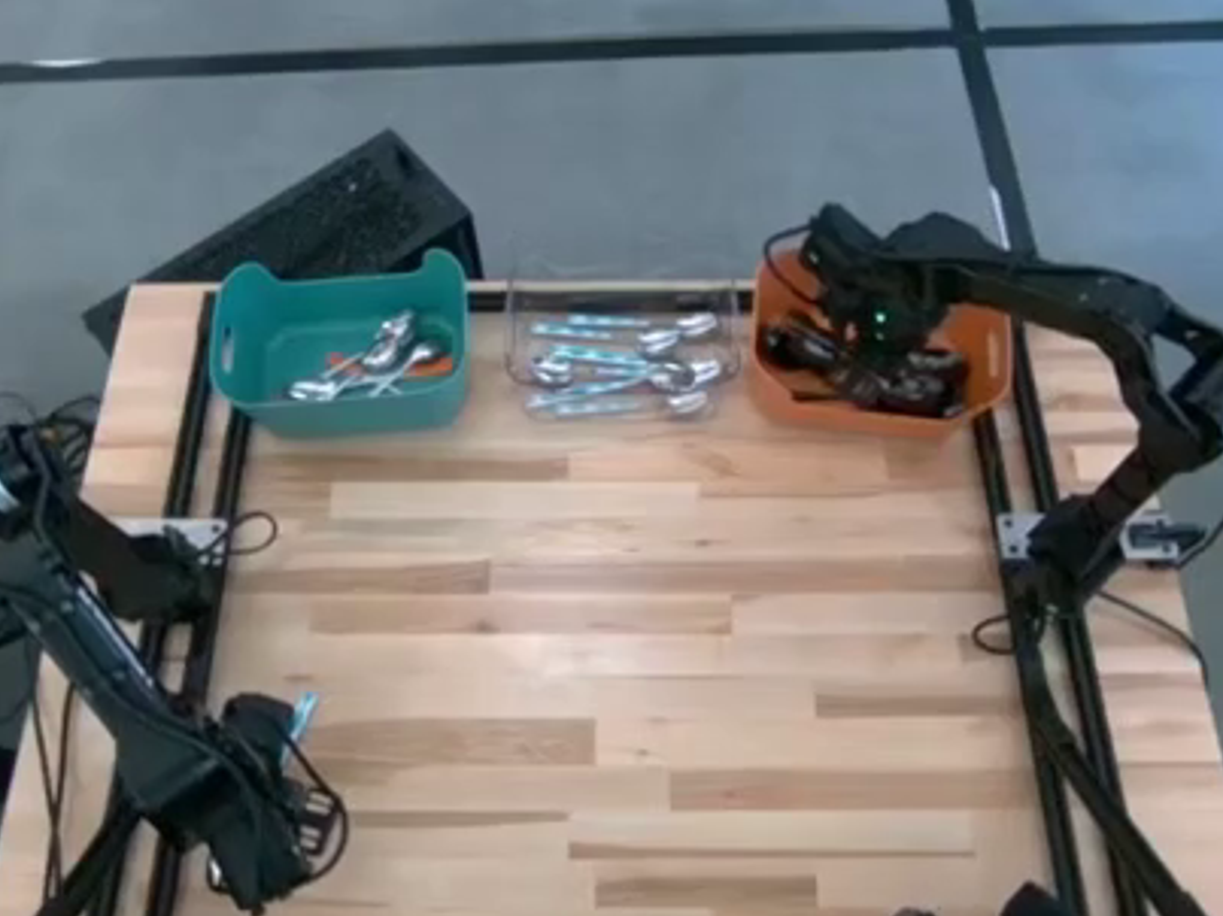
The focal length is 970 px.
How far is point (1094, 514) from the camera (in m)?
0.855
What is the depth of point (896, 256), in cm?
82.4
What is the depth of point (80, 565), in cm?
80.6
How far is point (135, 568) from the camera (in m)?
0.863
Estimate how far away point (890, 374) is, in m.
0.994
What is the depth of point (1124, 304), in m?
0.699
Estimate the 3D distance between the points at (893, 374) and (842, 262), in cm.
16.7
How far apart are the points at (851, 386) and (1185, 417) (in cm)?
34.6
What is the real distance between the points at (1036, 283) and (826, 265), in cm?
21.2
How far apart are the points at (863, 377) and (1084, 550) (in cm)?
26.2
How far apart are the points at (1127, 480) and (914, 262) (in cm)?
25.0
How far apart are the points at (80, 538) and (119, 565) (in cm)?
7.7
